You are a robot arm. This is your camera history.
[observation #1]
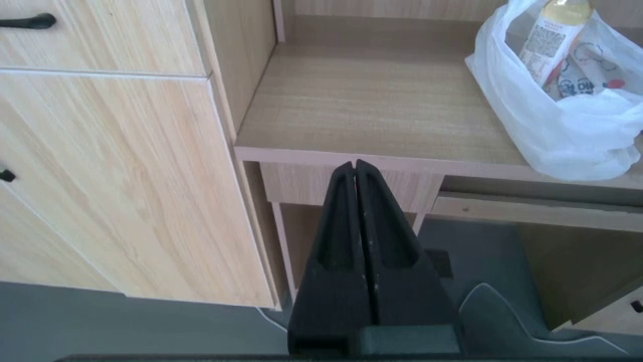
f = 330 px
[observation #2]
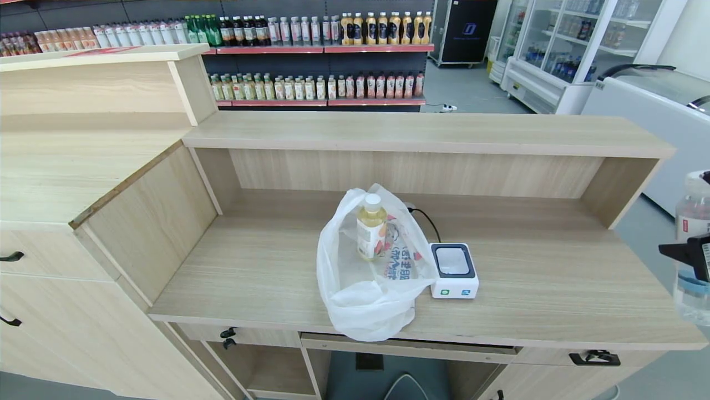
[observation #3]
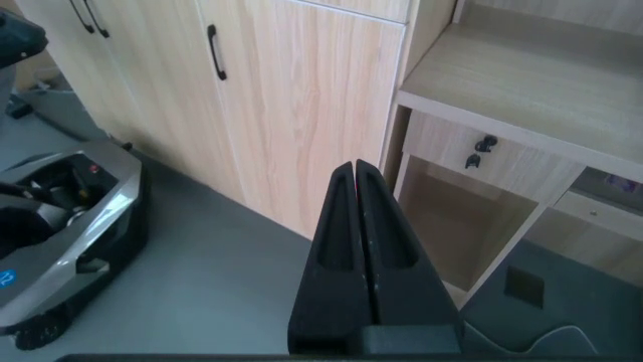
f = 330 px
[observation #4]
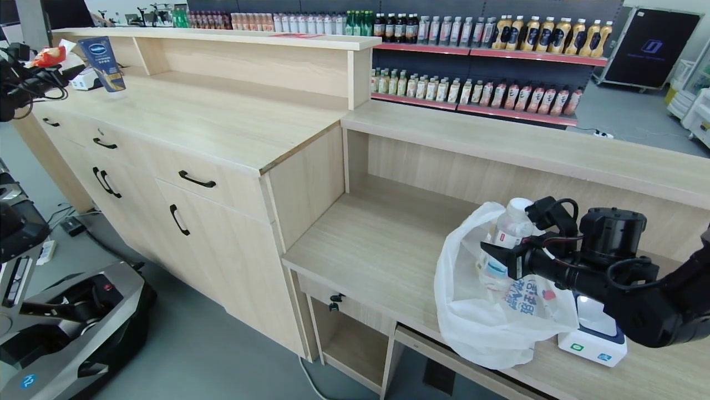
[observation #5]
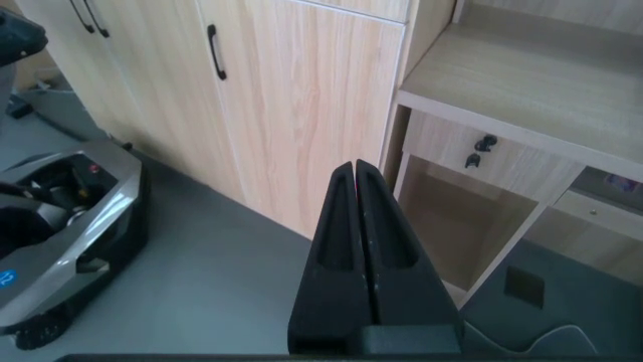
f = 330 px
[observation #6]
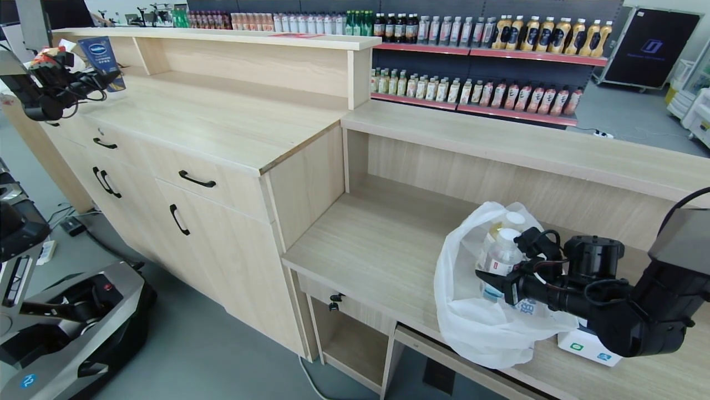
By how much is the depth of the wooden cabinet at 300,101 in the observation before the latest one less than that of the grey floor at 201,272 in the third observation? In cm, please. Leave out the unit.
37.0
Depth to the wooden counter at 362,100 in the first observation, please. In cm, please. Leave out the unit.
57.2
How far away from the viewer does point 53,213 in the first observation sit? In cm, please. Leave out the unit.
65.8
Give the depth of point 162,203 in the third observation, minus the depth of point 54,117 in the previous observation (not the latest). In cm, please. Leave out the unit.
-24.6
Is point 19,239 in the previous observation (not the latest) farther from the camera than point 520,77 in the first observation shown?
Yep
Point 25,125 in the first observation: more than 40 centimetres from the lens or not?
Yep
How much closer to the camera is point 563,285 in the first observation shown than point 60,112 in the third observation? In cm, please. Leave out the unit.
50.5
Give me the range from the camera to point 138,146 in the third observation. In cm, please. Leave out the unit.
127.4
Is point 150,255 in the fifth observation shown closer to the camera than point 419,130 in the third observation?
Nope
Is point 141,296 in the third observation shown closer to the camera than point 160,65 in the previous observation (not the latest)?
Nope
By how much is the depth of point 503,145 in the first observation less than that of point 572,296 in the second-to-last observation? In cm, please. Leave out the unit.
59.9
